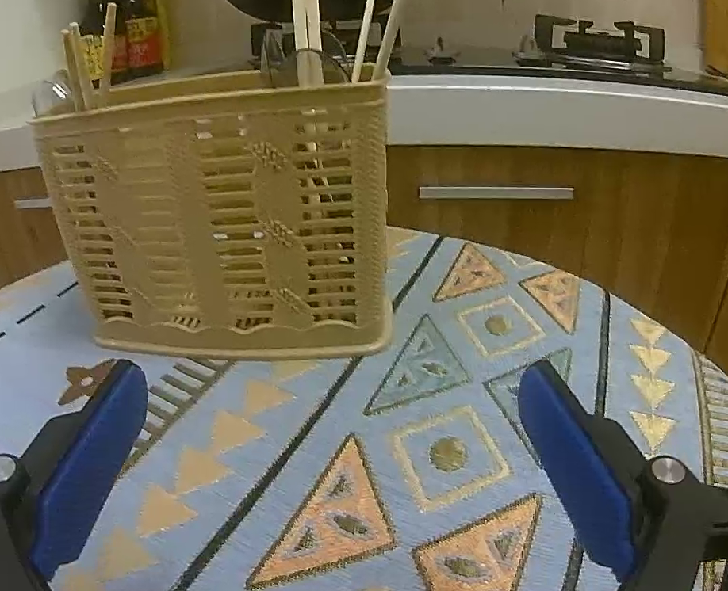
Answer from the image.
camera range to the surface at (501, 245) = 0.461 m.
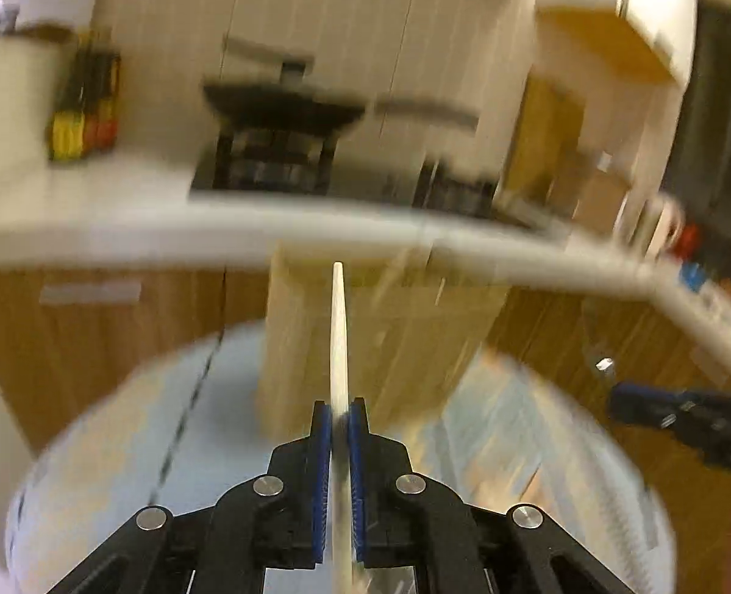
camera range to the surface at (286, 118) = 0.552 m.
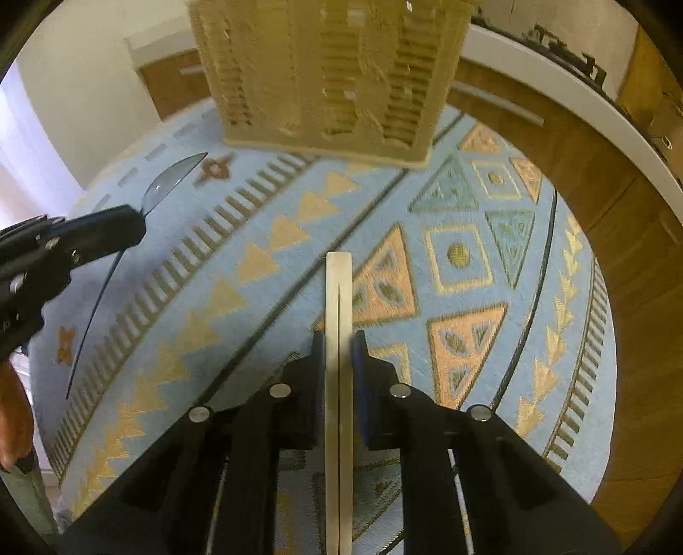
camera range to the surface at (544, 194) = 0.193 m.
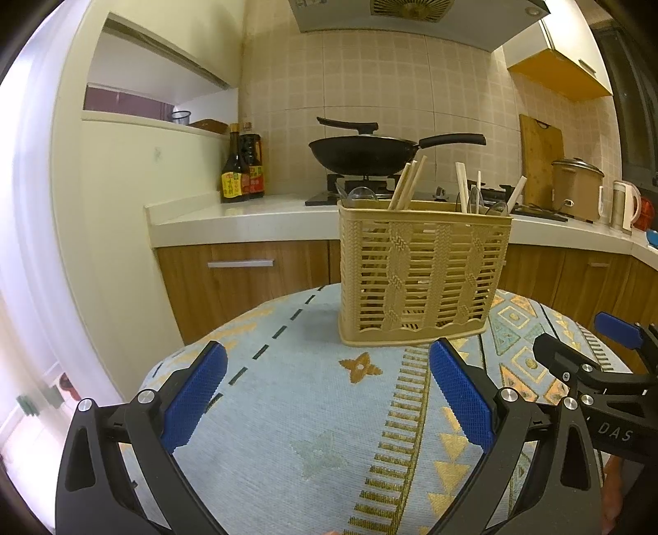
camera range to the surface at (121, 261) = 0.375 m.
